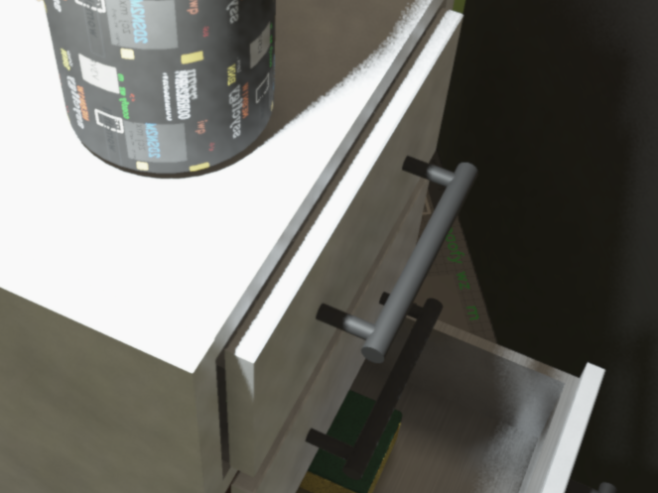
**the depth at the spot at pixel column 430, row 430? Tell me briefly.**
Close to 72.7cm.

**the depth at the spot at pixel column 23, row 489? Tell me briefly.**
Close to 53.3cm.

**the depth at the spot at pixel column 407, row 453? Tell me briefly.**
Close to 71.5cm.

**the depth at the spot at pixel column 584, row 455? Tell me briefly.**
Close to 119.1cm.

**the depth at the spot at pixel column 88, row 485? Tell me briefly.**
Close to 48.0cm.

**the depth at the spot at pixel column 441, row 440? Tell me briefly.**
Close to 72.2cm.

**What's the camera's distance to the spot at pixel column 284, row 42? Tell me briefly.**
Maybe 44.7cm.

